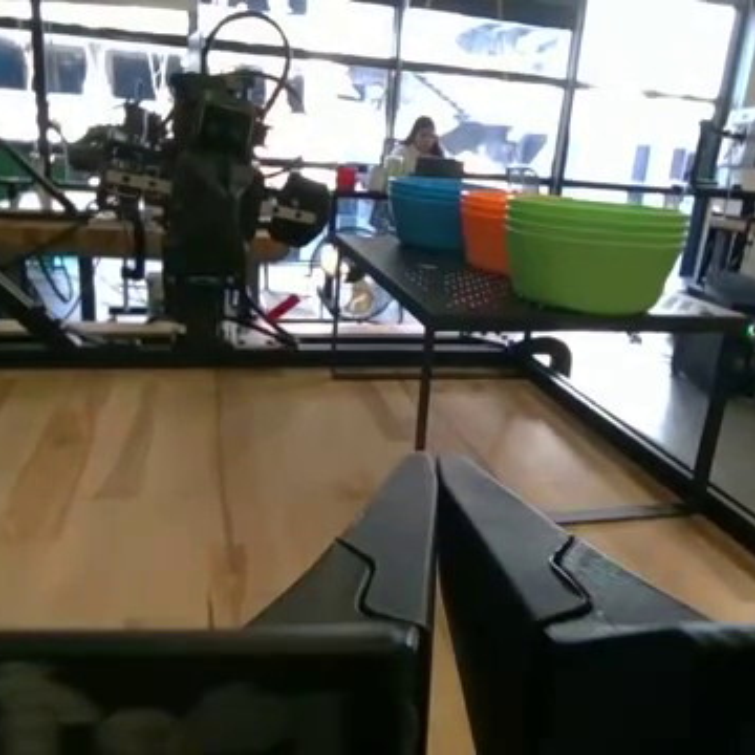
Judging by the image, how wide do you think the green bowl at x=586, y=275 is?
45 millimeters
